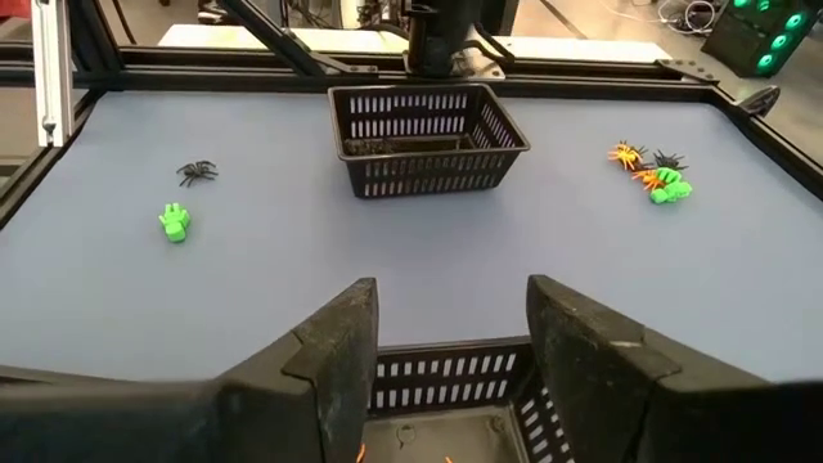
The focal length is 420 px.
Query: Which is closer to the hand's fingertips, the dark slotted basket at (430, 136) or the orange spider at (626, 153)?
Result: dark slotted basket
